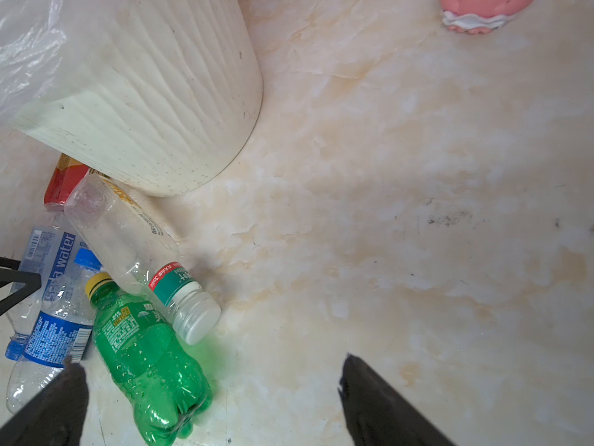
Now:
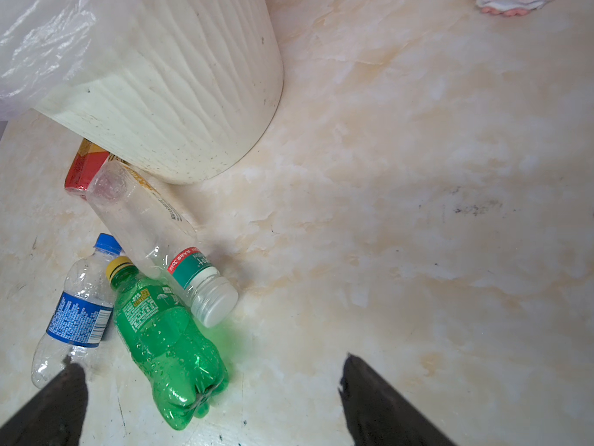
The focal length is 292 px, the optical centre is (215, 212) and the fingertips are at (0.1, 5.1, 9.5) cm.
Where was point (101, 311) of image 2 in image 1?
[81, 330]
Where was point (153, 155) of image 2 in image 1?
[132, 169]
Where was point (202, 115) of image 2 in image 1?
[181, 129]
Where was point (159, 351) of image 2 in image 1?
[140, 371]
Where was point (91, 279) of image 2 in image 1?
[69, 297]
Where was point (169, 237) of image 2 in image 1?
[150, 252]
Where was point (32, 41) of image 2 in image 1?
out of view
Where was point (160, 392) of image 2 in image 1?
[141, 414]
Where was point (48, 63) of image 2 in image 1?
[17, 81]
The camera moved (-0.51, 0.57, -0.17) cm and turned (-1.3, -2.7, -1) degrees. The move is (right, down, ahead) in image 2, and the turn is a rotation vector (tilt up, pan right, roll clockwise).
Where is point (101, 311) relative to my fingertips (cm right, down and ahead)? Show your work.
Same point in image 1: (81, 330)
Lens distortion: small
Without the rotation = (81, 330) rotated by (1.3, 2.7, 1) degrees = (96, 318)
Parallax in y = 318 - 311 = 7 px, too small to triangulate
Depth ≈ 32.5 cm
Right of the camera ≈ -12.6 cm
Down from the camera ≈ 10.4 cm
From the fingertips = (right, down, depth) - fingertips = (-12.6, 10.4, 32.5) - (0.1, 5.1, 9.5) = (-12.7, 5.3, 23.0) cm
Would the fingertips close on that exact spot? no
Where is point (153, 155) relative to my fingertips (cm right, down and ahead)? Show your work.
Same point in image 1: (132, 169)
Lens distortion: small
Without the rotation = (132, 169) rotated by (1.3, 2.7, 1) degrees = (147, 161)
Parallax in x = 147 - 153 = -6 px, too small to triangulate
Depth ≈ 26.3 cm
Right of the camera ≈ -5.6 cm
Down from the camera ≈ -4.8 cm
From the fingertips = (right, down, depth) - fingertips = (-5.6, -4.8, 26.3) - (0.1, 5.1, 9.5) = (-5.7, -9.9, 16.8) cm
Would the fingertips close on that exact spot? no
